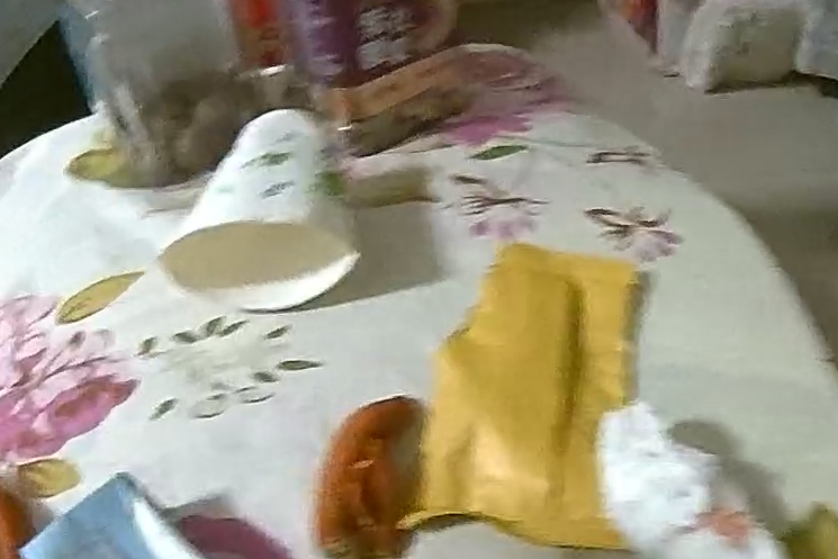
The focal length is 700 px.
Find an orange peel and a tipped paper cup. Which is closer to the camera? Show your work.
Orange peel: pixel (374, 477), depth ≈ 22.2 cm
Tipped paper cup: pixel (264, 213), depth ≈ 25.8 cm
Depths: 22.2 < 25.8
Answer: orange peel
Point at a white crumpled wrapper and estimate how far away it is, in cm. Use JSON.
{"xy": [694, 539], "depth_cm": 19.4}
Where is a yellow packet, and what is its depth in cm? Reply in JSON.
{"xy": [535, 394], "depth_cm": 24.6}
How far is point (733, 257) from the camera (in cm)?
30.7
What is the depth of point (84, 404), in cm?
26.8
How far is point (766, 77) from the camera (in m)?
0.896
